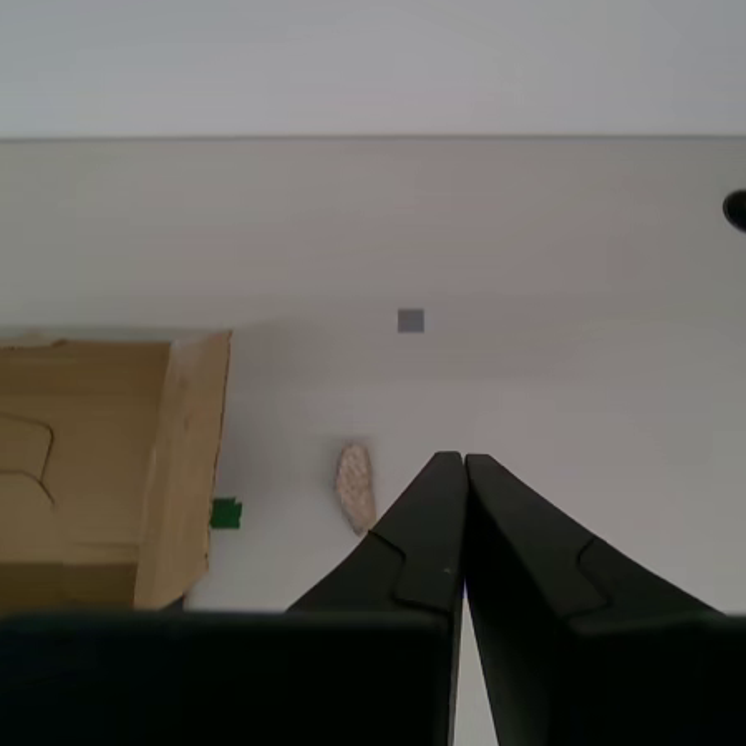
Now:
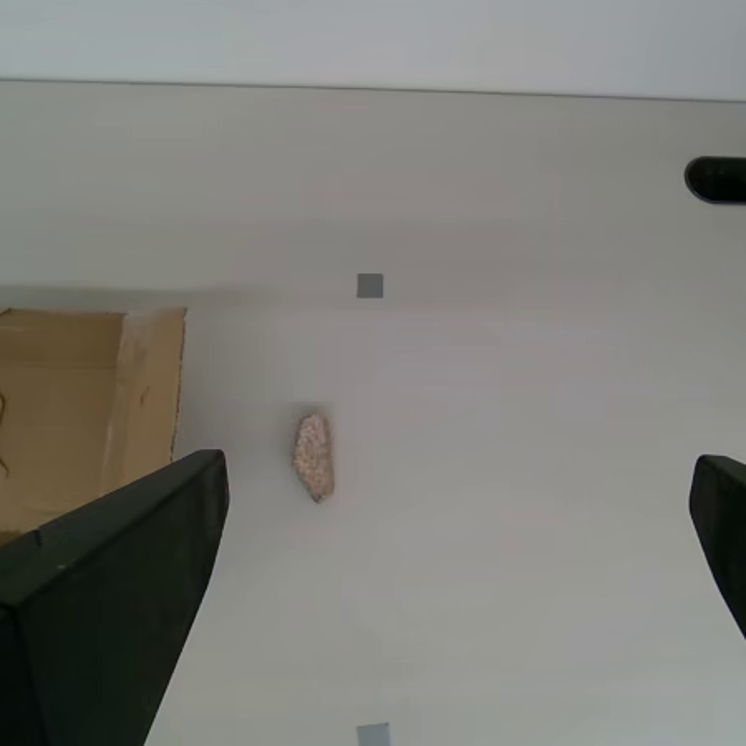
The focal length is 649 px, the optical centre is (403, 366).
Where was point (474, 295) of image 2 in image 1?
[515, 321]
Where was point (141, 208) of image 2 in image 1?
[190, 245]
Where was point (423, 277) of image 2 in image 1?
[463, 305]
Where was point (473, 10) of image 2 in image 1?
[506, 51]
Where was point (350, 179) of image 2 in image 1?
[390, 214]
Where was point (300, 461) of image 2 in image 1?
[342, 492]
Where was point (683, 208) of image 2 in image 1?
[724, 232]
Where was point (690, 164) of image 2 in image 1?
[728, 198]
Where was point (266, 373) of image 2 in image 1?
[308, 400]
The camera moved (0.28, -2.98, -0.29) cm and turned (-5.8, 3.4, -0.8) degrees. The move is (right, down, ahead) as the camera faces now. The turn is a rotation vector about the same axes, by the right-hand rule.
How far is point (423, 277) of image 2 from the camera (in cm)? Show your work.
Match in image 1: (463, 305)
Lens distortion: small
Without the rotation = (463, 305) rotated by (5.8, -3.4, 0.8) degrees = (426, 239)
Parallax in y = 239 - 277 = -38 px
Pixels from centre = 239 - 366 = -127 px
Depth = (focal length * move down - pixels from centre * move ahead) / parallax = (649 * (-2.98) - (-127) * (-0.29)) / (-38) = (-1934.02 - 36.83) / (-38) = -1970.85 / (-38) = 51.9 cm
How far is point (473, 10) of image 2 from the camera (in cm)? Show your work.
Match in image 1: (506, 51)
Lens distortion: small
Without the rotation = (506, 51) rotated by (5.8, -3.4, 0.8) degrees = (477, -30)
Parallax in y = -30 - 10 = -40 px
Pixels from centre = -30 - 366 = -396 px
Depth = (focal length * move down - pixels from centre * move ahead) / parallax = (649 * (-2.98) - (-396) * (-0.29)) / (-40) = (-1934.02 - 114.84) / (-40) = -2048.86 / (-40) = 51.2 cm
